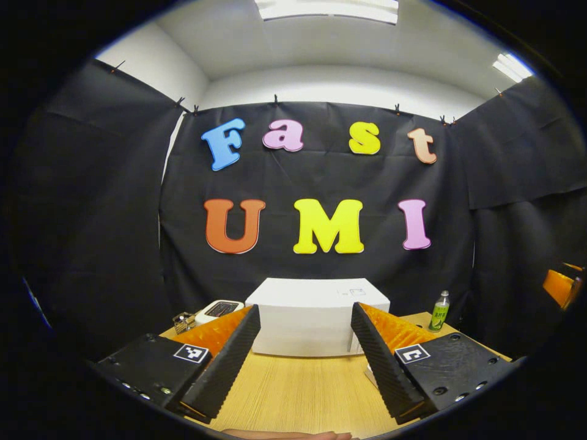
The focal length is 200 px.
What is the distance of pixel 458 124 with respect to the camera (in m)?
0.780

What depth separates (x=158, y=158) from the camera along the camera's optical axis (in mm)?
813

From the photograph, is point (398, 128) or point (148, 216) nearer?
point (148, 216)

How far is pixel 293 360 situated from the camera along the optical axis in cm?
45.0

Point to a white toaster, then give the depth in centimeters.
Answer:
(217, 310), 53.4 centimeters

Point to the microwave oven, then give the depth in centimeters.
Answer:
(311, 315), 45.6 centimeters

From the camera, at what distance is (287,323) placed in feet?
1.508

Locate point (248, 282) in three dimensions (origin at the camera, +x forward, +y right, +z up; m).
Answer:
(0.857, -0.215, -0.331)

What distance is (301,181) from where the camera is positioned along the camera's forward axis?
940 mm

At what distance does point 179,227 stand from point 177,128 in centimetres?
69.8

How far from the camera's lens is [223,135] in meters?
0.964

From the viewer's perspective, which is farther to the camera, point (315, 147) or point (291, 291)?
point (315, 147)

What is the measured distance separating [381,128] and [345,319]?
3.674ft

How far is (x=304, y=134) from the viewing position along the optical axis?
97.0 centimetres

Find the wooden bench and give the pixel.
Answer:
(299,391)

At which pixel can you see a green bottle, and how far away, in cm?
[440,310], 47.1 cm

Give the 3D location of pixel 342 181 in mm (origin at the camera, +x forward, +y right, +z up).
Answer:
(929, 239, 216)

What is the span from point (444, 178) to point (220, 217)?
48.16 inches

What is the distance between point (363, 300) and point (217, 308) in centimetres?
45.6

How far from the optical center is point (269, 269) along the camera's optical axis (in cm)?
87.5

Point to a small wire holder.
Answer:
[184,320]
